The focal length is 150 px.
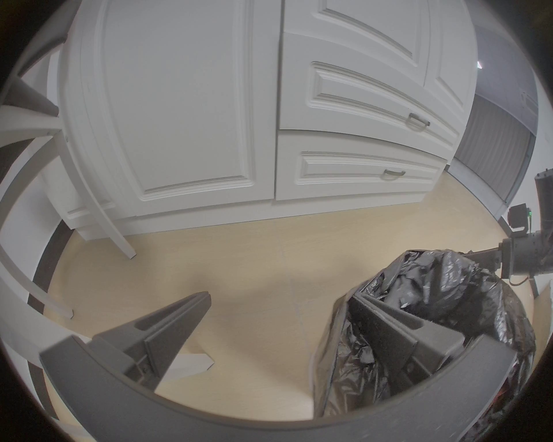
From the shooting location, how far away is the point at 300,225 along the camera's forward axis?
1.474ft

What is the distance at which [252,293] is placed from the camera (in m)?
0.303

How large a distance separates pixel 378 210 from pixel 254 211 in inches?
18.79

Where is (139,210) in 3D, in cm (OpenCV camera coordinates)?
(-37.0, -3.1, 31.8)

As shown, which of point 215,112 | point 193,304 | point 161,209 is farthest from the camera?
point 161,209

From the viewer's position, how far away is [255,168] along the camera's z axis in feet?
1.057

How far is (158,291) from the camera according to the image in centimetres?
28.0

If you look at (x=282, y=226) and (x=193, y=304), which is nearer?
(x=193, y=304)

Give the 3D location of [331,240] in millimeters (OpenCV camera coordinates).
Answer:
(161, 55, 411)

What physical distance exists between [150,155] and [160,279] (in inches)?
11.49

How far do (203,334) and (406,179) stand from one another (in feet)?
2.527

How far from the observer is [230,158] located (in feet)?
0.963

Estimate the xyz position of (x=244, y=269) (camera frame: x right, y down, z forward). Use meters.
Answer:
(-0.072, 0.115, 0.342)

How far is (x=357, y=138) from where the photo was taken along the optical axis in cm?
30.1

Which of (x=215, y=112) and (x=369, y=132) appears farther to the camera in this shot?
(x=369, y=132)

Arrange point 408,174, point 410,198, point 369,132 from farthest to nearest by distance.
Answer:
point 410,198 > point 408,174 > point 369,132

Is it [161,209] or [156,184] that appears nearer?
[156,184]

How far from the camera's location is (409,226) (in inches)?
18.13

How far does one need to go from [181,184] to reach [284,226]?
0.986 feet

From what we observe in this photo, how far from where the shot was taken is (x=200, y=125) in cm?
23.0

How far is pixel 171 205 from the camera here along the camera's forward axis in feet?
1.100

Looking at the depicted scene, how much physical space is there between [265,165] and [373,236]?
39.2 cm

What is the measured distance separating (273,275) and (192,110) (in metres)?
0.377
